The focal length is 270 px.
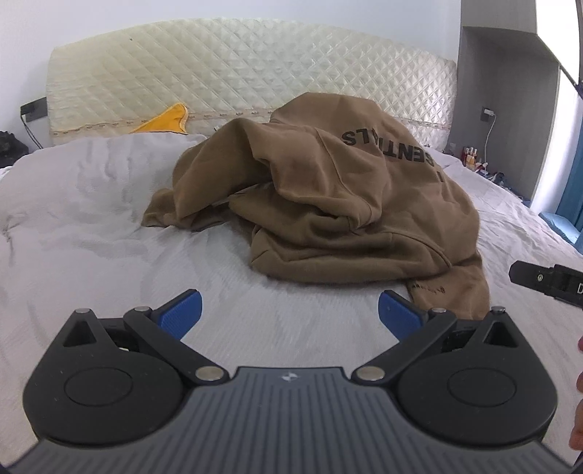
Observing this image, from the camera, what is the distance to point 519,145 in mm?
1057

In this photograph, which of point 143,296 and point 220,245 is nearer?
point 143,296

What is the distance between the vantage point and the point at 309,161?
0.457m

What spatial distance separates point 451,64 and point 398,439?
1.540 metres

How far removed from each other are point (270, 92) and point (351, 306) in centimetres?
83.4

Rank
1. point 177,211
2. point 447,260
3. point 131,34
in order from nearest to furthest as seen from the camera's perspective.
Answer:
point 447,260 → point 177,211 → point 131,34

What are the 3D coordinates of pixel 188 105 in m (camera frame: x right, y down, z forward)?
(-0.376, -0.446, 0.849)

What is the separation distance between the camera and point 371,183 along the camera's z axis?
1.572ft

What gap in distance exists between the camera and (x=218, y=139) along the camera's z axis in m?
0.453

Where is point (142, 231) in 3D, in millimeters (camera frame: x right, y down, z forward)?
(-298, 3, 478)

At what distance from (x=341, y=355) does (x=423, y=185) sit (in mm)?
385

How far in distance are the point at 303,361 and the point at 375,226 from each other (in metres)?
0.254

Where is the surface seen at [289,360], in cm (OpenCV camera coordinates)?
(-0.6, 15.0, 28.9)

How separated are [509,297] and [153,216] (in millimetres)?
714

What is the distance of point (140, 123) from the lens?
2.687ft

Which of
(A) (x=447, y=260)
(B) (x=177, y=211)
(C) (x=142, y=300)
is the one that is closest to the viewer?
(C) (x=142, y=300)

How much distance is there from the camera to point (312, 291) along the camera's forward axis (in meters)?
0.388

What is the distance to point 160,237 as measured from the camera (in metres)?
0.464

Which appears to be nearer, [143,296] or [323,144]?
[143,296]

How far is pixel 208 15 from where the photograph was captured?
77.5cm

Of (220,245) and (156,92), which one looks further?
(156,92)

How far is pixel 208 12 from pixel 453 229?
43.28 inches

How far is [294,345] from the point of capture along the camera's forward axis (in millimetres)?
308
